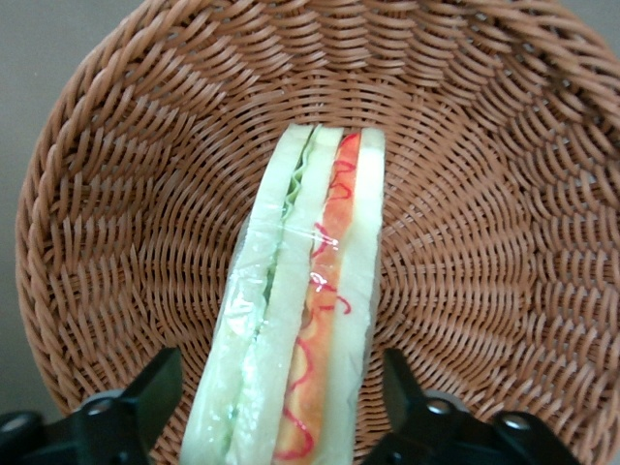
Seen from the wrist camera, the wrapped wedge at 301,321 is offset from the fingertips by 0.8cm right.
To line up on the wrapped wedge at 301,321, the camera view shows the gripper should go up.
